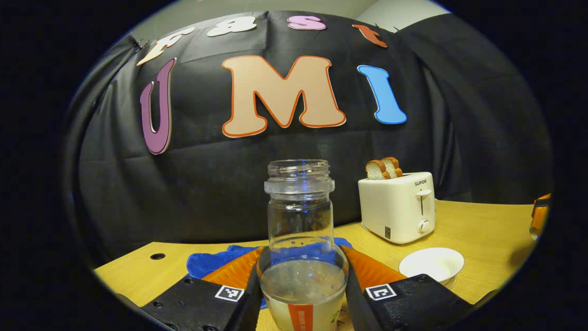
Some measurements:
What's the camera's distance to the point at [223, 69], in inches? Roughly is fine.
17
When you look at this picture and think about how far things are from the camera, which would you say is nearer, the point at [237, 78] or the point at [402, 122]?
point at [237, 78]
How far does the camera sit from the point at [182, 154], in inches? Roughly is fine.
16
